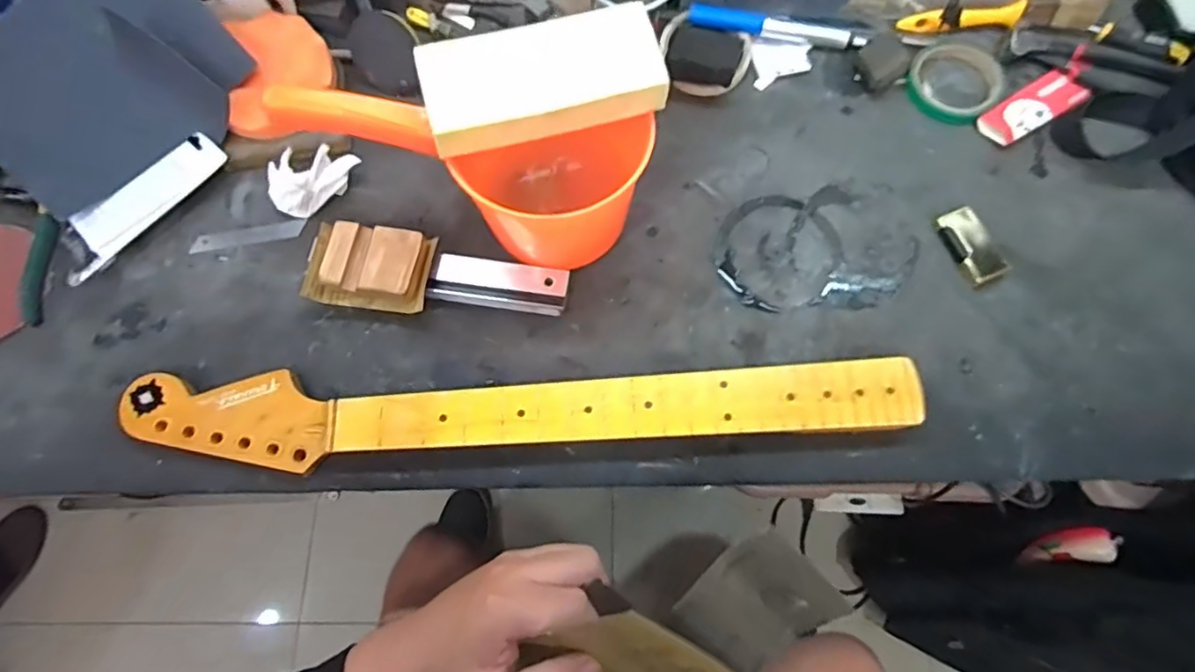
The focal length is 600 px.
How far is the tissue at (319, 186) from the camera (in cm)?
55.3
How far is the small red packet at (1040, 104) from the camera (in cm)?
58.2
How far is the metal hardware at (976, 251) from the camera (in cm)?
54.0
